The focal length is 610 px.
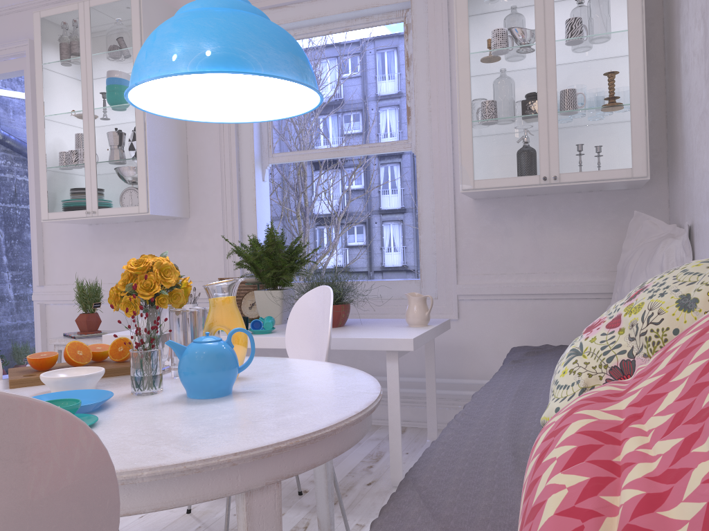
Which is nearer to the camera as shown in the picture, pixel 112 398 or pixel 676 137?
pixel 112 398

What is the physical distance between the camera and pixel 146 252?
4.04 meters

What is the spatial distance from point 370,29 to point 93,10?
1.65 metres

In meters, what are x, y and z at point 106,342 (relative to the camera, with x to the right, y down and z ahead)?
(-1.17, 0.36, 2.89)

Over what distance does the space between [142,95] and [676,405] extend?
1.67 meters

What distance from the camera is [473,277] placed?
10.8ft

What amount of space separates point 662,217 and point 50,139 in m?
3.51

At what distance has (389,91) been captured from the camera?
360cm

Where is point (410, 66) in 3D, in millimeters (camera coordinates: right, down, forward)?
(325, -1150, 3535)

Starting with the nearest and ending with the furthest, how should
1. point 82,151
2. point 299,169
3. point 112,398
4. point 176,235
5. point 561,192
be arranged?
1. point 112,398
2. point 561,192
3. point 82,151
4. point 176,235
5. point 299,169

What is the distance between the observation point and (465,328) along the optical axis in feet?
10.9

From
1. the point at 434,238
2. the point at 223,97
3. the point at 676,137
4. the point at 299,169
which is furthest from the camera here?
the point at 299,169

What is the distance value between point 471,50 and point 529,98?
0.36 m

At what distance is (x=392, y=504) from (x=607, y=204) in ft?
7.87

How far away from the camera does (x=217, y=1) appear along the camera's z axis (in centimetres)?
168

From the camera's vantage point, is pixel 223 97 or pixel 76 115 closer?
pixel 223 97

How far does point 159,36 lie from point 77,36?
8.23 ft

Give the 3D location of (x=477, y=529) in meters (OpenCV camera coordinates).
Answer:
(0.20, 0.44, 1.01)

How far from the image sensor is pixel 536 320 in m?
3.20

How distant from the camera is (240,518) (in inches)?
41.2

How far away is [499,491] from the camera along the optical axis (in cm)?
117

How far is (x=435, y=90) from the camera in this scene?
3356mm
